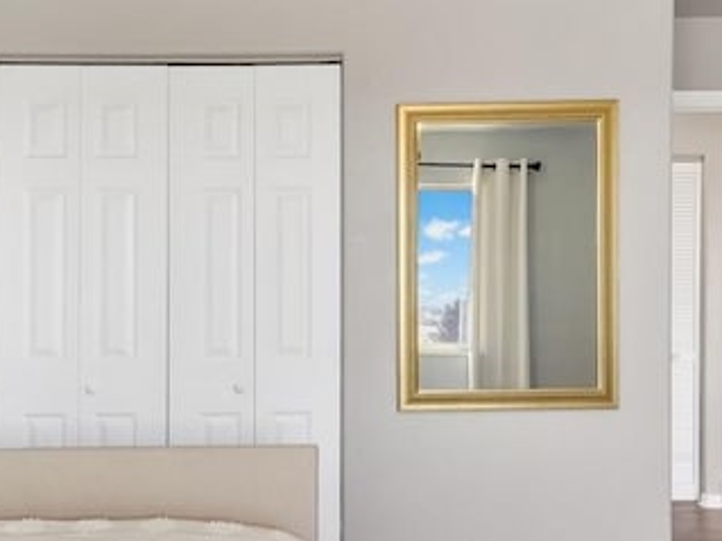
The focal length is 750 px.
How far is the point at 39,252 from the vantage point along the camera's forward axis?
100 inches

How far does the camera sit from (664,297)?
2.50m

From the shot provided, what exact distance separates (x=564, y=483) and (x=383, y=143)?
4.26ft

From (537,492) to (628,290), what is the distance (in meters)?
0.74

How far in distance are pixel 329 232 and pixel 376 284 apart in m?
0.24

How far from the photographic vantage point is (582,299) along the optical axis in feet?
8.35

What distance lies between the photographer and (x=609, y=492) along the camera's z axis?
248cm

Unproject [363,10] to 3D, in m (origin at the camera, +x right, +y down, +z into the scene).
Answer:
(0.01, -0.87, 2.55)

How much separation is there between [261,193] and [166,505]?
1.09 metres

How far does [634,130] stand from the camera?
2.51 meters

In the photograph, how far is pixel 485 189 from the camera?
8.43 ft

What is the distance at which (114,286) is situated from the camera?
2.55 m

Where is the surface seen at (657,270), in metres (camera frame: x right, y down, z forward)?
(0.99, 0.00, 2.49)

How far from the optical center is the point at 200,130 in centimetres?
256

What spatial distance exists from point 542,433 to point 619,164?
0.94 metres

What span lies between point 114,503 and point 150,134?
125 centimetres

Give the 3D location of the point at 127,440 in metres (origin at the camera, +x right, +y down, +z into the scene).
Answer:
(-0.80, 0.58, 2.54)

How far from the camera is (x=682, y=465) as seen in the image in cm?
431
